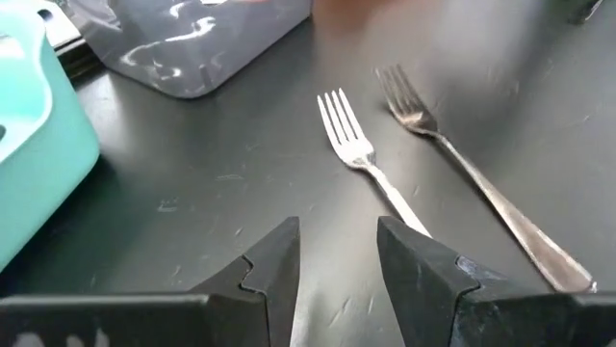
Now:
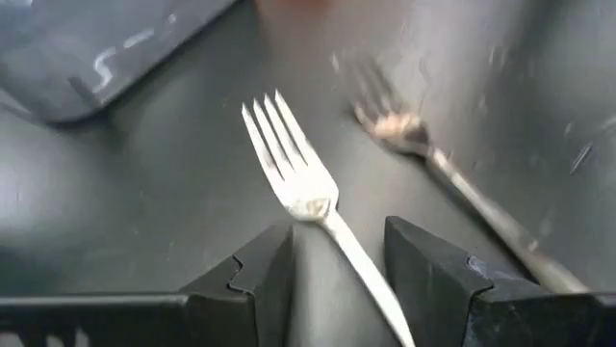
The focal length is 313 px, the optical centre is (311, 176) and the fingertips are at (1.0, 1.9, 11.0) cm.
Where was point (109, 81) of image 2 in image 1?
[220, 72]
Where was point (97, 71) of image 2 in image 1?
[215, 64]
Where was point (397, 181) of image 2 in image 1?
[415, 151]
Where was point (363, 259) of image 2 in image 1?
[396, 196]
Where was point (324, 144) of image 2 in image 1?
[365, 125]
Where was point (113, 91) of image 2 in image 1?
[221, 80]
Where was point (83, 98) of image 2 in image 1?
[204, 83]
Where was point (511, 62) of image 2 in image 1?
[503, 81]
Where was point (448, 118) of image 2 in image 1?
[452, 115]
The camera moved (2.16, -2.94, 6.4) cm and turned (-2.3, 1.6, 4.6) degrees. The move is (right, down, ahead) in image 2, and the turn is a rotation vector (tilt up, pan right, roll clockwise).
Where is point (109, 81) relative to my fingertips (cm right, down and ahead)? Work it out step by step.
Same point in image 1: (220, 72)
Lens distortion: small
Corrected for the turn = (220, 72) rotated by (2.3, -1.6, -4.6) degrees = (200, 65)
Shift in x = 200 − 109 = 91 px
Pixels from centre = 200 − 311 = -111 px
Depth = (focal length × move right − pixels from centre × move ahead) / shift = (313 × 2.16 − (-111) × 6.4) / 91 = (676.08 − (-710.4)) / 91 = 1386.48 / 91 = 15.2 cm
Right of the camera = (x − centre x) × depth / focal length = (109 − 311) × 15.2 / 313 = -9.8 cm
Down from the camera = (y − centre y) × depth / focal length = (81 − 176) × 15.2 / 313 = -4.6 cm
Offset = (right, down, depth) − fingertips = (-9.8, -4.6, 15.2) − (1.0, 1.9, 11.0) = (-10.8, -6.5, 4.2) cm
Would closing now pinch that exact spot? no
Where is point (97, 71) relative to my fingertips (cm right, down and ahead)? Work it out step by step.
Same point in image 1: (215, 64)
Lens distortion: small
Corrected for the turn = (215, 64) rotated by (2.3, -1.6, -4.6) degrees = (194, 57)
Shift in x = 194 − 97 = 97 px
Pixels from centre = 194 − 311 = -117 px
Depth = (focal length × move right − pixels from centre × move ahead) / shift = (313 × 2.16 − (-117) × 6.4) / 97 = (676.08 − (-748.8)) / 97 = 1424.88 / 97 = 14.7 cm
Right of the camera ≈ -10.2 cm
Down from the camera ≈ -5.0 cm
Offset = (right, down, depth) − fingertips = (-10.2, -5.0, 14.7) − (1.0, 1.9, 11.0) = (-11.2, -6.9, 3.7) cm
Would closing now pinch that exact spot? no
